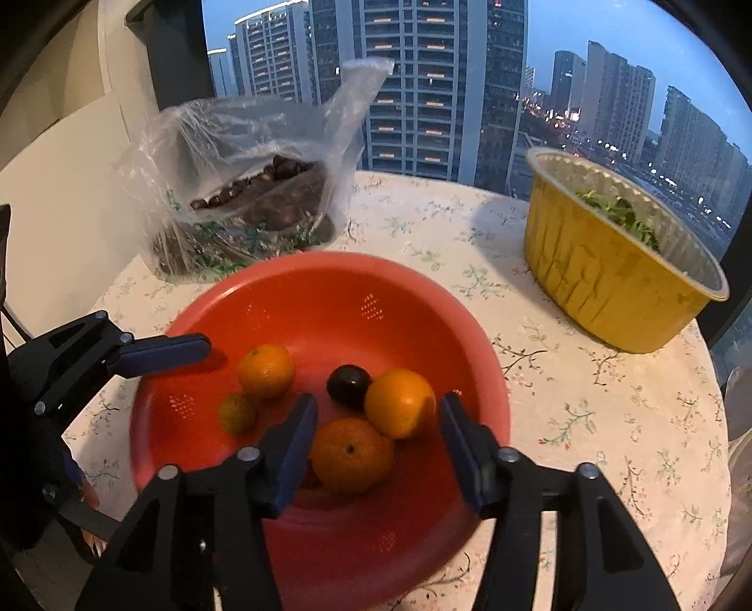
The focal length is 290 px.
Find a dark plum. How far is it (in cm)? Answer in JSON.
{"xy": [349, 387], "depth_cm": 16.1}
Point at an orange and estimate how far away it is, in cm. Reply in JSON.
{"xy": [351, 455], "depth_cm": 12.8}
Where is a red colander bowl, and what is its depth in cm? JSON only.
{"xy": [329, 292], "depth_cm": 18.9}
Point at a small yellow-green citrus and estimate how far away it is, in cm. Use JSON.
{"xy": [238, 414], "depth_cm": 15.4}
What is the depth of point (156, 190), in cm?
19.1
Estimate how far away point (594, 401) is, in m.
0.163
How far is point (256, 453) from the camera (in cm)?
7.4
